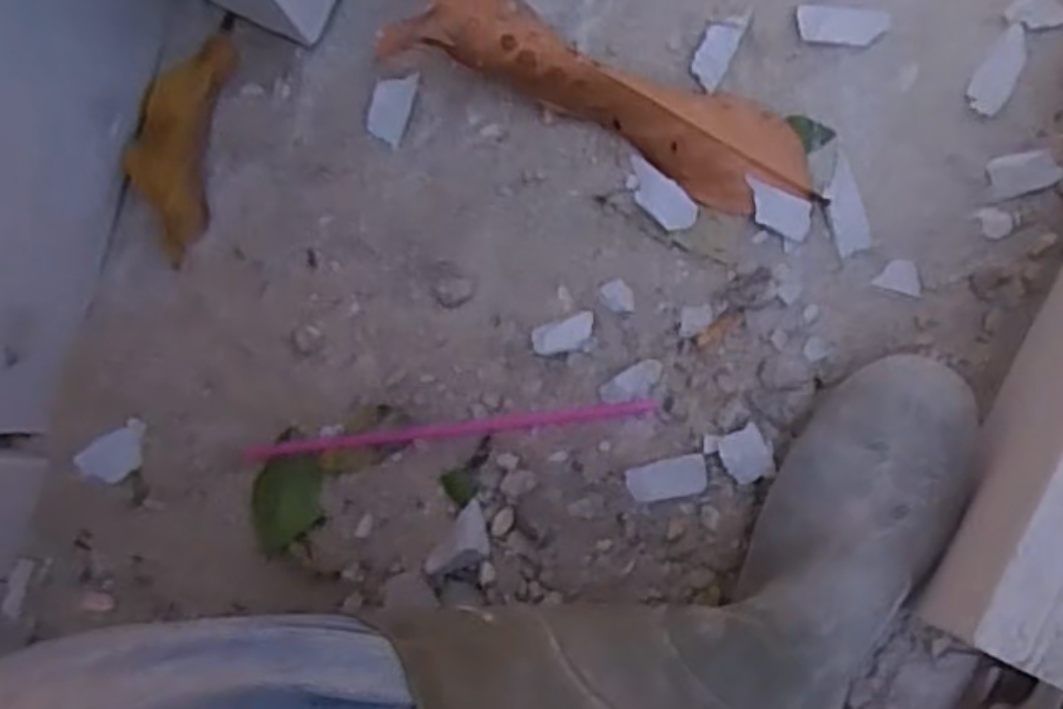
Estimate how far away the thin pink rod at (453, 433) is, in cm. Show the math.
Edges: (246, 454), (659, 404)
Actual size ≈ 24.8 cm
Apparent size = √((659 − 246)² + (454 − 404)²) = 416 px
Focal length ≈ 1000 px
Depth = focal length × actual size ÷ apparent size = 1000 × 24.8 ÷ 416 = 59.6 cm
